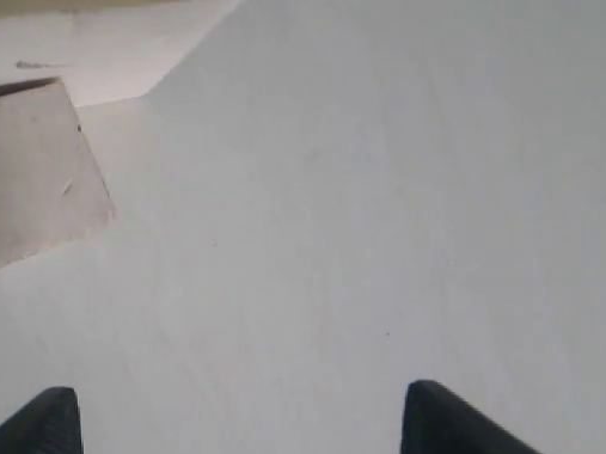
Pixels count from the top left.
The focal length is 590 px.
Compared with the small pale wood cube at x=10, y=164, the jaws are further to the right in the image.
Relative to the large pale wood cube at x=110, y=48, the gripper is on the right.
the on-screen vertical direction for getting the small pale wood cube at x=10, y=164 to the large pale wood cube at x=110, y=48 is up
